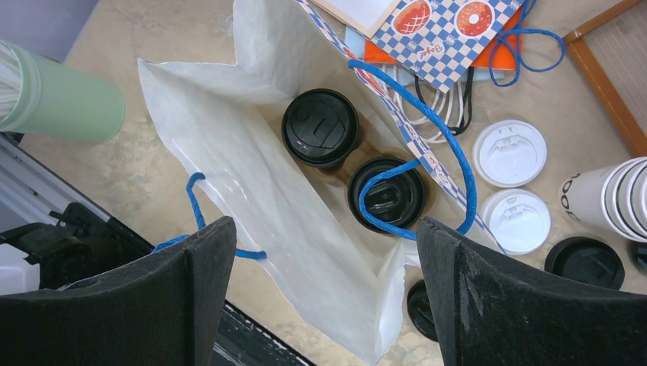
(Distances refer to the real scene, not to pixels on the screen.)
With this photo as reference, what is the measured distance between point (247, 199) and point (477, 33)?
1.208 ft

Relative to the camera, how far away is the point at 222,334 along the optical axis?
508mm

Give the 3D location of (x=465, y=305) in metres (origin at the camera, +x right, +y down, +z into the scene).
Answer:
(0.040, 0.034, 0.097)

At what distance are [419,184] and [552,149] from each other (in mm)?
226

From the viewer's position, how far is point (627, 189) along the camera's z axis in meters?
0.310

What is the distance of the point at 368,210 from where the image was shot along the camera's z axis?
0.374 m

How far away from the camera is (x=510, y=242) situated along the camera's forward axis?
1.433 ft

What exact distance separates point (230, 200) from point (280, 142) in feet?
0.614

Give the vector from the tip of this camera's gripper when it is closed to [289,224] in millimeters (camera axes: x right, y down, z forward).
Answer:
(-37, 19, 169)

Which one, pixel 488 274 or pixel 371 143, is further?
pixel 371 143

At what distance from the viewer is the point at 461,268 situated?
0.099 meters

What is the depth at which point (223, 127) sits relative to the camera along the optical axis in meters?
0.325

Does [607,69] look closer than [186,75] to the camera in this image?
No

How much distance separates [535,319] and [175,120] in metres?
0.260

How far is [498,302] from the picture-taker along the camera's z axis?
0.077 m

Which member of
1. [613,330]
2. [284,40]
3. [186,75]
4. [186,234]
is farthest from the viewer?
[186,234]

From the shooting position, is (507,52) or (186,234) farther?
(186,234)

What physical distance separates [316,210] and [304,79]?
154 mm

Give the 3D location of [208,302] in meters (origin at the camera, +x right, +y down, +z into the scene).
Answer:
(-0.042, 0.039, 0.114)

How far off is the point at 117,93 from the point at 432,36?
19.13 inches

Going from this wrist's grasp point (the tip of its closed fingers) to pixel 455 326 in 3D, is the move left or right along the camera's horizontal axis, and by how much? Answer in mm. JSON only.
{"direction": "right", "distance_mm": 41}

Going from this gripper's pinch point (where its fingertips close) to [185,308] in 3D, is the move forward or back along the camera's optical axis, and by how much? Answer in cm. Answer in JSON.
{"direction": "back", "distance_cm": 5.3}

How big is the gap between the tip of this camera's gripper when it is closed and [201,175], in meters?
0.127

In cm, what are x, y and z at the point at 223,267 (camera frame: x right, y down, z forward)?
(-4.2, 3.1, 13.0)

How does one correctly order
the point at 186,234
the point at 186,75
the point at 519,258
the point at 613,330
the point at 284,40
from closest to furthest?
the point at 613,330
the point at 186,75
the point at 284,40
the point at 519,258
the point at 186,234

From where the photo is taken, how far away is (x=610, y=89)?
0.418 metres

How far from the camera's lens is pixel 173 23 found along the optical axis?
520 mm
